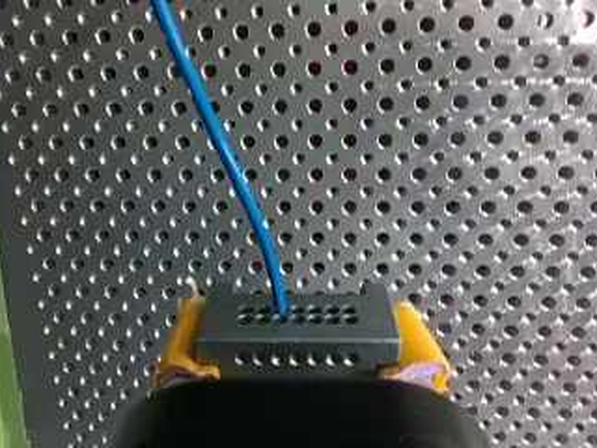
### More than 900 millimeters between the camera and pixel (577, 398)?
no

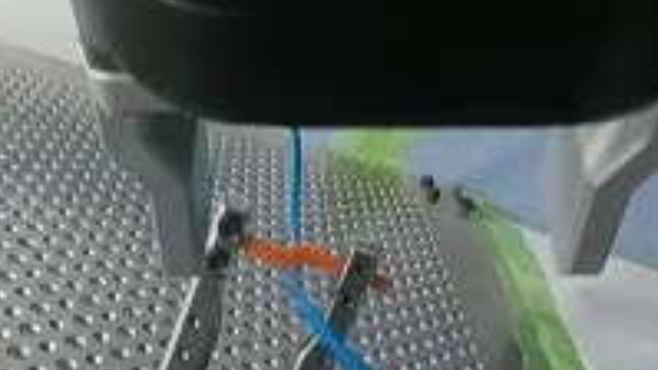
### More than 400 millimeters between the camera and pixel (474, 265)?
yes

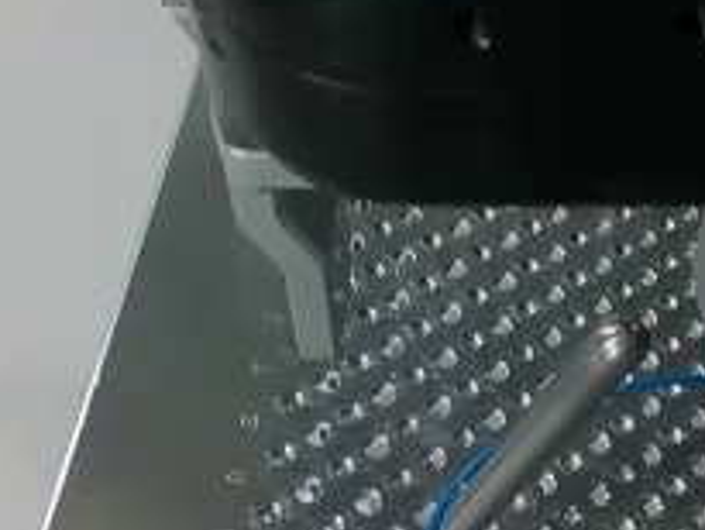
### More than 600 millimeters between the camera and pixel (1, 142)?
no

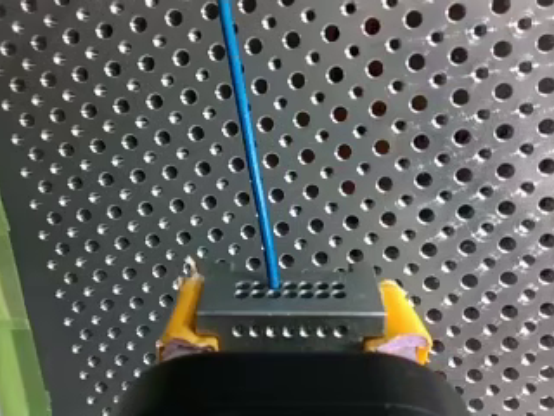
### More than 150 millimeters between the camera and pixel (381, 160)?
yes

